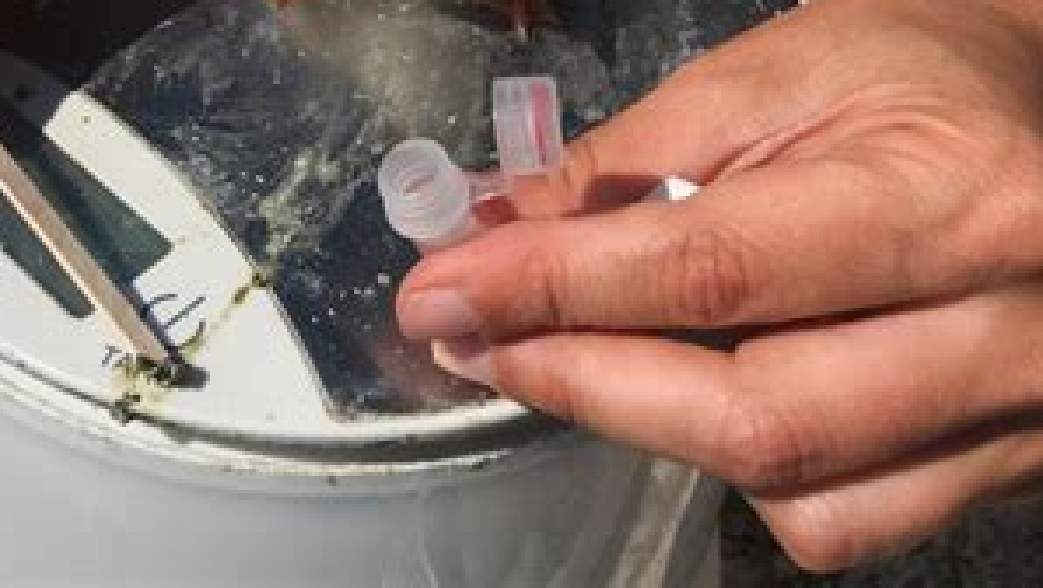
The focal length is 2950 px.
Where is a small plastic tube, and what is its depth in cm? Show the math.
Pixel: (453, 187)
Endpoints: (390, 222), (558, 99)
Size in the image = √((558 − 390)² + (222 − 99)²) = 208 px
Physical size ≈ 3.5 cm
Depth = focal length × physical size / size in the image = 2950 × 3.5 / 208 = 49.6 cm
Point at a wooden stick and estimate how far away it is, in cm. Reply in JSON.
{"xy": [50, 229], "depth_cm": 50.3}
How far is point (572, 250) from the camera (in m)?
0.472
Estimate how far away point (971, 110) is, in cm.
49.2
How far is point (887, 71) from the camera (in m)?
0.504
